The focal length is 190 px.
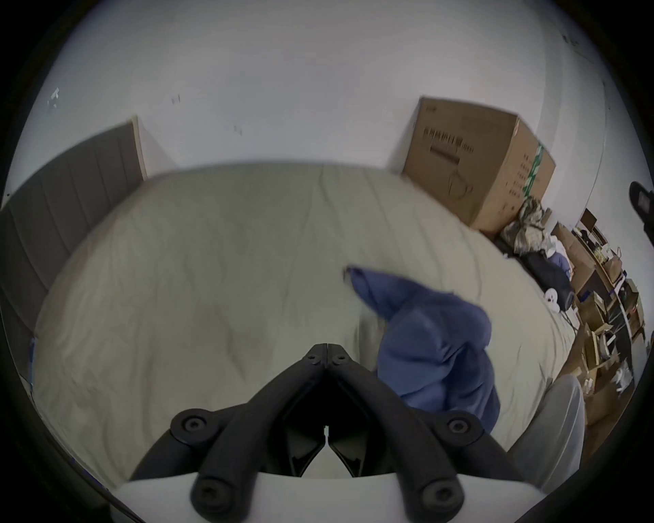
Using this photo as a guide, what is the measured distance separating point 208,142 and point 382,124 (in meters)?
0.889

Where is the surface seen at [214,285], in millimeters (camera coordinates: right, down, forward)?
(-188, 38, 284)

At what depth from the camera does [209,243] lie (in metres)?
0.355

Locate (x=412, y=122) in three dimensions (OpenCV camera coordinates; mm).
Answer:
(474, -778, 824)

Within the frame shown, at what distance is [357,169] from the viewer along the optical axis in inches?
34.57

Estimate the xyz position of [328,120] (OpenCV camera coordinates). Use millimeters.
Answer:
(5, -690, 778)

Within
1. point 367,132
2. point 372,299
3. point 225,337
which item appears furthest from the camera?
point 367,132

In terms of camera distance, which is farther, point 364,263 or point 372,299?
point 364,263

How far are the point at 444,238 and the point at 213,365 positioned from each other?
61.1 cm

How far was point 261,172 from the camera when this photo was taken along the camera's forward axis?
697 millimetres

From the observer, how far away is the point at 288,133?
0.790 meters

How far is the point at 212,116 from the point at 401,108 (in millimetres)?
953

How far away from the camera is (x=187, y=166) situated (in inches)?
29.90

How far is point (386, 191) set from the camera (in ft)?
2.301

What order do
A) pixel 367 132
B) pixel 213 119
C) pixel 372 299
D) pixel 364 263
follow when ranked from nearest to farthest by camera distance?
pixel 372 299, pixel 364 263, pixel 213 119, pixel 367 132

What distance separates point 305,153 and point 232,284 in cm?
83.3

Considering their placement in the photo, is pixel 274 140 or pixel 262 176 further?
pixel 274 140

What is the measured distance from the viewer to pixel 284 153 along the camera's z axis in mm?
855

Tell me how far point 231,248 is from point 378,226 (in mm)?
353

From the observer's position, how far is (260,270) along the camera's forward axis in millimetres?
322

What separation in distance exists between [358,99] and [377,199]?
58.6cm

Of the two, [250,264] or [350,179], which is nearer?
[250,264]

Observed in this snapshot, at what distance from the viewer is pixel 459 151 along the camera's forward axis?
595mm
